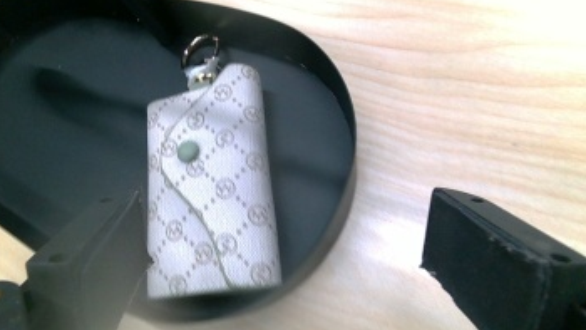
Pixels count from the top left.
**Is the grey patterned key pouch more than 3 cm wide, edge to edge? (Y/N)**
Y.

